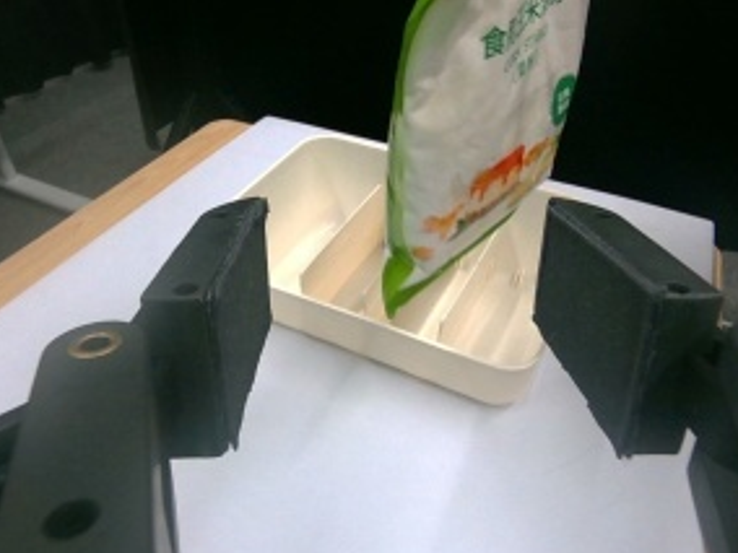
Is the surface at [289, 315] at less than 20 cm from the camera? No
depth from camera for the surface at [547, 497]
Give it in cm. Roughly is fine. Approx. 33 cm
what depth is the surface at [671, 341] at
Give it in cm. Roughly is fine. Approx. 8 cm
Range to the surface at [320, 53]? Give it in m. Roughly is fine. Approx. 1.28 m
